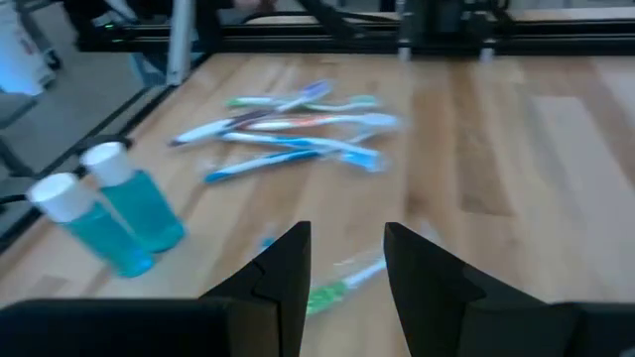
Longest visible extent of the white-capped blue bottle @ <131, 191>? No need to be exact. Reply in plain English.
Measured along its longest side, the white-capped blue bottle @ <131, 191> is about 92 millimetres.

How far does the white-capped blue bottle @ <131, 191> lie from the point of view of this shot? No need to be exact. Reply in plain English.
The z-distance from the camera to the white-capped blue bottle @ <131, 191> is 213 millimetres.

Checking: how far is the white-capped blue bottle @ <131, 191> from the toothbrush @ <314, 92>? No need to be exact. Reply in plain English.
Taking depth into account, the white-capped blue bottle @ <131, 191> and the toothbrush @ <314, 92> are 218 millimetres apart.

